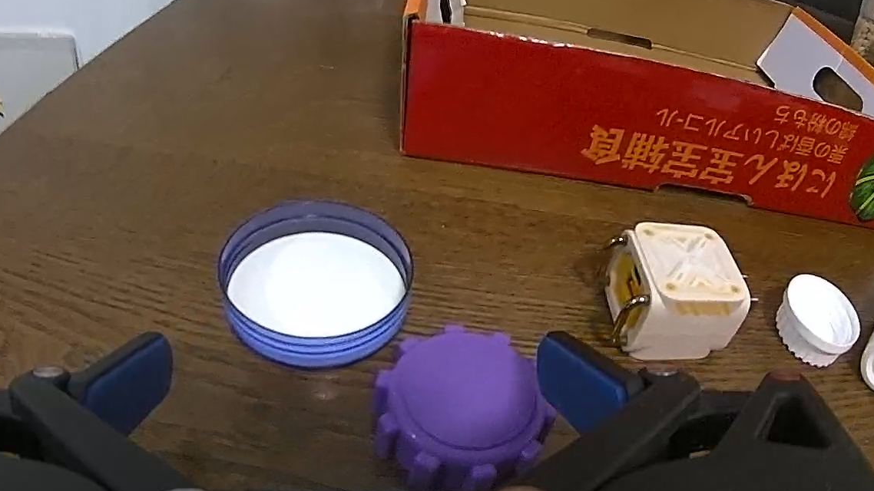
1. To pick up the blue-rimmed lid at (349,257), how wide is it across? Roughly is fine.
68 millimetres
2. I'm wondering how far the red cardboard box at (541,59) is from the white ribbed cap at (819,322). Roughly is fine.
163 millimetres
